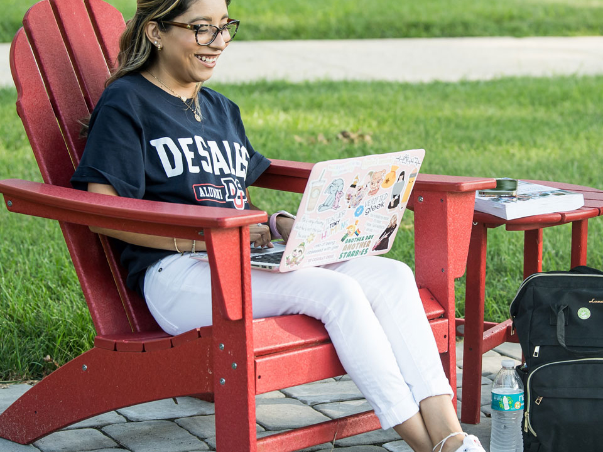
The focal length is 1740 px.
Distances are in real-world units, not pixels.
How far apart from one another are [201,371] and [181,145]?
898mm

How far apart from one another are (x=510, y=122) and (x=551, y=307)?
8761 mm

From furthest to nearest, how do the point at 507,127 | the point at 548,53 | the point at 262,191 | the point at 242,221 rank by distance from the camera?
1. the point at 548,53
2. the point at 507,127
3. the point at 262,191
4. the point at 242,221

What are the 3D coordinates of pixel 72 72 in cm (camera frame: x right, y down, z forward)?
(-73, -49, 557)

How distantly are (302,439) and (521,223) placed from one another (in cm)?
120

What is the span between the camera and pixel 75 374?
4.75 meters

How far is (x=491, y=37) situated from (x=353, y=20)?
2.05m

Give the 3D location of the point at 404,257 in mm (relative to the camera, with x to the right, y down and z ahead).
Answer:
(465, 141, 7869)

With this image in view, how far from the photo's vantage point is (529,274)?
247 inches

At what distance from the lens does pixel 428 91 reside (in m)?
15.9

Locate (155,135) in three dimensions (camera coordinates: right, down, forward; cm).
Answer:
(-41, -25, 486)

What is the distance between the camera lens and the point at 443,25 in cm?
2584

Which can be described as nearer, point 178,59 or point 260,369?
point 260,369

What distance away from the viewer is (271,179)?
575 cm

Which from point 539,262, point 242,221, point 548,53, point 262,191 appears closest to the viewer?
point 242,221

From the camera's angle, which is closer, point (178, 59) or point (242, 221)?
point (242, 221)

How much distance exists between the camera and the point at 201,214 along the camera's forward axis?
3858 millimetres

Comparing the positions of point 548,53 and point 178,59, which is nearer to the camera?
point 178,59

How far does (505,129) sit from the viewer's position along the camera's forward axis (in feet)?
42.7

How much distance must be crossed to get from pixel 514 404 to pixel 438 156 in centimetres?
647

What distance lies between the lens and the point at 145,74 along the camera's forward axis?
5184mm

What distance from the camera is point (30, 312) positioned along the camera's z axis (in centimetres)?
649

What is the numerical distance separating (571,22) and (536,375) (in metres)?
22.4
